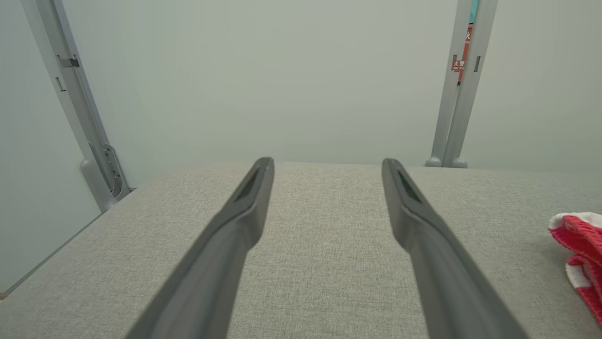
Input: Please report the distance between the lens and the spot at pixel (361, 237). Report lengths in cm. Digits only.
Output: 27.8
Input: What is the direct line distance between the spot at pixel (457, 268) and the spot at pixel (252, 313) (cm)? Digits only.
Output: 19.4
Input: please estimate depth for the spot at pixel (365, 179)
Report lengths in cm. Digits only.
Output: 38.5
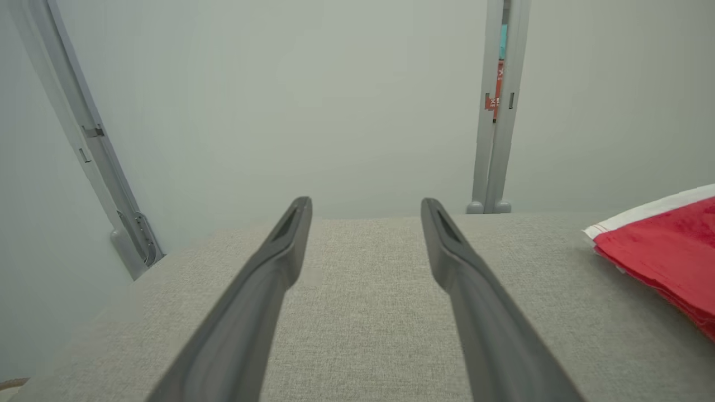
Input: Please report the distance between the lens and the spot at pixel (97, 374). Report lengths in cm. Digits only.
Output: 22.2
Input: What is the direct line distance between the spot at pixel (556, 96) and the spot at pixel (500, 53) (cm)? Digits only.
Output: 15.5
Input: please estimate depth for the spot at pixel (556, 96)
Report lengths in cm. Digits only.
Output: 57.0
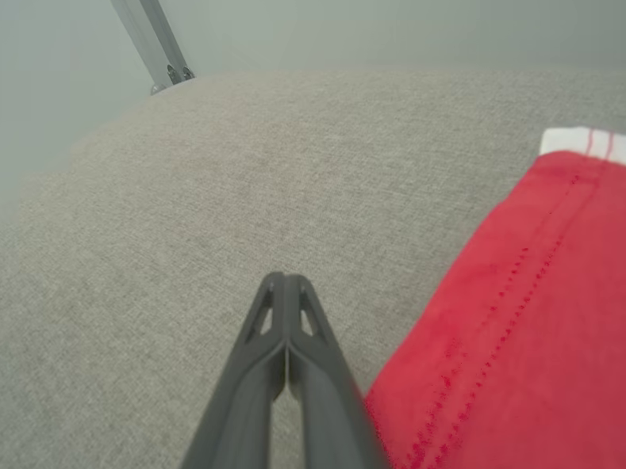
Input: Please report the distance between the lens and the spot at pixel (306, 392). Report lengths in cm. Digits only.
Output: 7.1
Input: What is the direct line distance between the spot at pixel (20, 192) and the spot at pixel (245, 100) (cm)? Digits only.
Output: 22.6
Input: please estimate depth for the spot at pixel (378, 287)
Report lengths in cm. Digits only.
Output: 14.2
